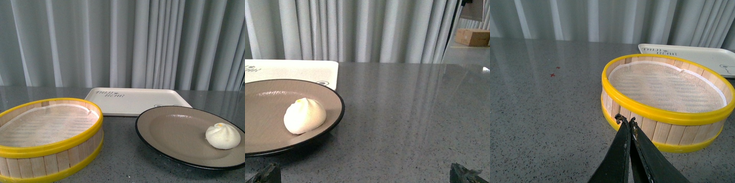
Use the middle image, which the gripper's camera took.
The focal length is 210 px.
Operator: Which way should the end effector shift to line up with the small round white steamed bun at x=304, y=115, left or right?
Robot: Left
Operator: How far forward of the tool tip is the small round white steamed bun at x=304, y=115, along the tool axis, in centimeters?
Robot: Roughly 15 centimeters
